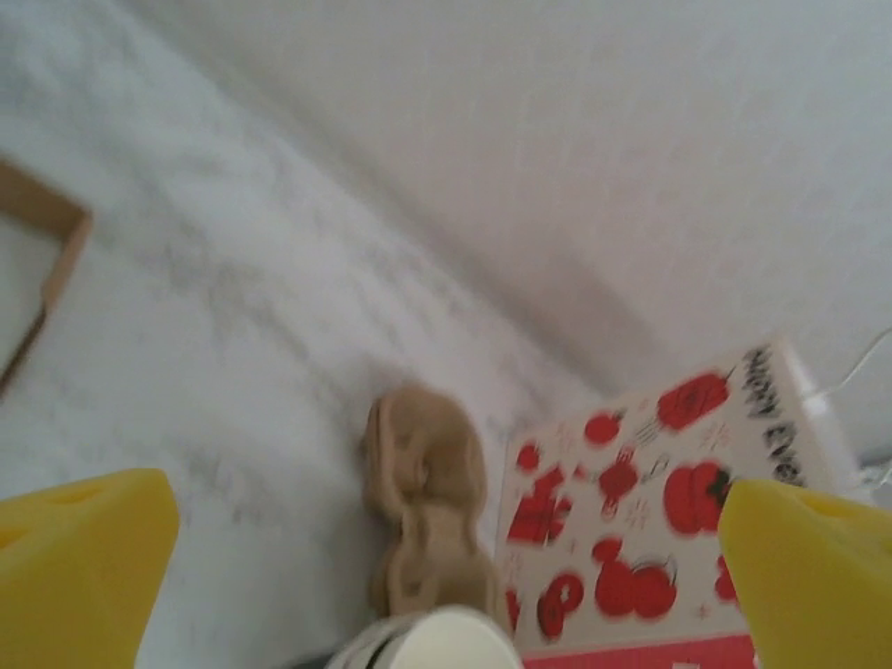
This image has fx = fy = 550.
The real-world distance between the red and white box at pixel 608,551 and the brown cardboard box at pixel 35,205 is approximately 425 mm.
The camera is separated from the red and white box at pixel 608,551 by 397 mm.
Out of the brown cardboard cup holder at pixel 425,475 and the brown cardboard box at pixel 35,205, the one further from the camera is the brown cardboard cup holder.
